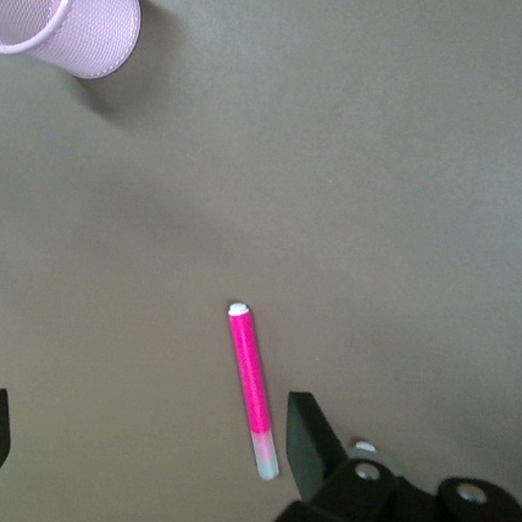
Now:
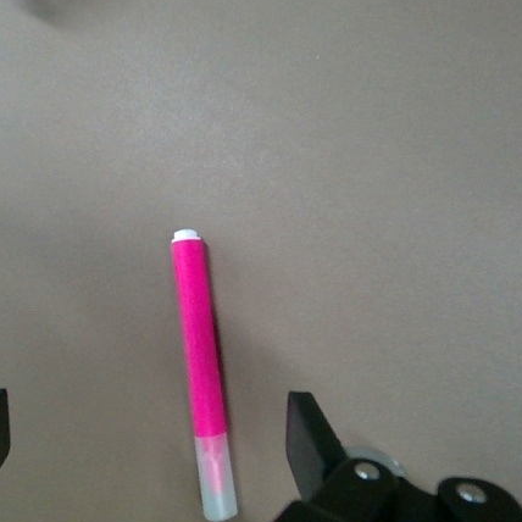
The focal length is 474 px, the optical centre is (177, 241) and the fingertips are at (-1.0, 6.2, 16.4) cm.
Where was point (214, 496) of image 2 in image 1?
[265, 465]
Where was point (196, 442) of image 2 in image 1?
[252, 435]
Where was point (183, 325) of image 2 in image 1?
[239, 367]
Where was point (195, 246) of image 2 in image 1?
[246, 317]
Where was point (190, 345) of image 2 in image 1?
[246, 381]
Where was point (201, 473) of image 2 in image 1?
[256, 452]
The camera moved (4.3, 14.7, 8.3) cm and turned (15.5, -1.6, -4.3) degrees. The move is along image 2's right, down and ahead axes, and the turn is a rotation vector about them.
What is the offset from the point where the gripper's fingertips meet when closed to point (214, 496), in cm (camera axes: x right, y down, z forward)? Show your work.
Same point in image 1: (265, 465)
Lens distortion: small
Without the rotation = (265, 465) rotated by (-15.5, 1.6, 4.3) degrees = (272, 661)
Shift in y = 661 - 496 = 165 px
Pixels from centre = 661 - 241 = 420 px
Depth = (focal length × move down - pixels from centre × move ahead) / shift = (474 × 14.7 - 420 × 8.3) / 165 = (6967.8 - 3486) / 165 = 3481.8 / 165 = 21.1 cm
Right of the camera ≈ 1.6 cm
Down from the camera ≈ 11.5 cm
Offset = (right, down, depth) - fingertips = (1.6, 11.5, 21.1) - (-1.0, 6.2, 16.4) = (2.6, 5.3, 4.7) cm
Between the fingers? no
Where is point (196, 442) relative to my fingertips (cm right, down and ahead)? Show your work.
Same point in image 1: (252, 435)
Lens distortion: small
Without the rotation = (252, 435) rotated by (-15.5, 1.6, 4.3) degrees = (257, 617)
Shift in y = 617 - 442 = 175 px
Pixels from centre = 617 - 241 = 376 px
Depth = (focal length × move down - pixels from centre × move ahead) / shift = (474 × 14.7 - 376 × 8.3) / 175 = (6967.8 - 3120.8) / 175 = 3847 / 175 = 22.0 cm
Right of the camera = (x - centre x) × depth / focal length = (196 - 177) × 22.0 / 474 = 0.9 cm
Down from the camera = (y - centre y) × depth / focal length = (442 - 241) × 22.0 / 474 = 9.3 cm
Offset = (right, down, depth) - fingertips = (0.9, 9.3, 22.0) - (-1.0, 6.2, 16.4) = (1.9, 3.1, 5.6) cm
Between the fingers? no
